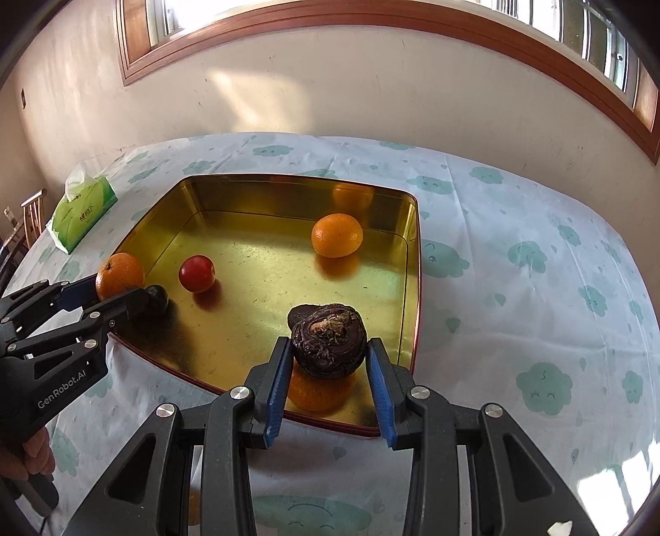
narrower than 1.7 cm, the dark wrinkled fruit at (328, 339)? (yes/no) no
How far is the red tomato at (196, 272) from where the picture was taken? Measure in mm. That's 176 mm.
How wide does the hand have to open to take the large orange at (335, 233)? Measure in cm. That'd be about 4.0 cm.
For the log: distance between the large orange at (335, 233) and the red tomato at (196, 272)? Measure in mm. ~112 mm
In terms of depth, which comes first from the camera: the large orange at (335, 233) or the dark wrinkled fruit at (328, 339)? The dark wrinkled fruit is nearer the lens.
